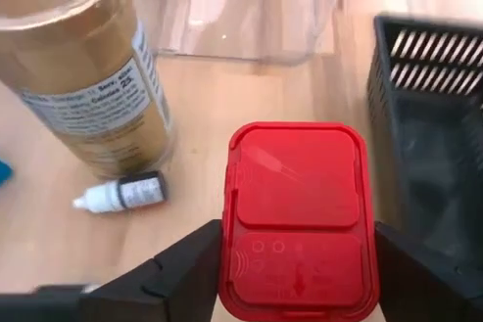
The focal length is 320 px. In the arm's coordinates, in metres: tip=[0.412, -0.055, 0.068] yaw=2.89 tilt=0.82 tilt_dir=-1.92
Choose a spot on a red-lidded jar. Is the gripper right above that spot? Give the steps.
Red-lidded jar: at (298, 225)
Where the gripper would land: (301, 231)
Gap right in the image ~ -0.004 m
Gap up in the image ~ -0.001 m
Image right, in the arm's axes = (cos(yaw), sin(yaw)) = (cos(2.89), sin(2.89)) = (-0.969, 0.249)
Image up, in the arm's axes = (-sin(yaw), cos(yaw)) = (-0.249, -0.969)
Move = gap right * image right + gap up * image up = -0.004 * (-0.969, 0.249) + (-0.001) * (-0.249, -0.969) = (0.004, 0.000) m
Goal = tip + move = (0.412, -0.055) + (0.004, 0.000) = (0.416, -0.055) m
Length of the move = sqrt(0.004**2 + 0.000**2) = 0.004 m
Lined up (within 0.02 m)? 0.004 < 0.02, so yes
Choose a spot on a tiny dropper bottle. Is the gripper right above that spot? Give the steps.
Tiny dropper bottle: at (121, 191)
Where the gripper would land: (301, 231)
Gap right in the image ~ -0.085 m
Gap up in the image ~ 0.037 m
Image right, in the arm's axes = (cos(yaw), sin(yaw)) = (cos(2.89), sin(2.89)) = (-0.969, 0.249)
Image up, in the arm's axes = (-sin(yaw), cos(yaw)) = (-0.249, -0.969)
Move = gap right * image right + gap up * image up = -0.085 * (-0.969, 0.249) + 0.037 * (-0.249, -0.969) = (0.073, -0.057) m
Goal = tip + move = (0.412, -0.055) + (0.073, -0.057) = (0.485, -0.112) m
Length of the move = sqrt(0.073**2 + (-0.057)**2) = 0.093 m
Lined up (within 0.02 m)? 0.093 >= 0.02, so no
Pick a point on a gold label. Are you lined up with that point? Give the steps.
Gold label: at (88, 89)
Where the gripper would land: (301, 231)
Gap right in the image ~ -0.079 m
Gap up in the image ~ 0.050 m
Image right, in the arm's axes = (cos(yaw), sin(yaw)) = (cos(2.89), sin(2.89)) = (-0.969, 0.249)
Image up, in the arm's axes = (-sin(yaw), cos(yaw)) = (-0.249, -0.969)
Move = gap right * image right + gap up * image up = -0.079 * (-0.969, 0.249) + 0.050 * (-0.249, -0.969) = (0.064, -0.068) m
Goal = tip + move = (0.412, -0.055) + (0.064, -0.068) = (0.476, -0.123) m
Length of the move = sqrt(0.064**2 + (-0.068)**2) = 0.093 m
Lined up (within 0.02 m)? 0.093 >= 0.02, so no
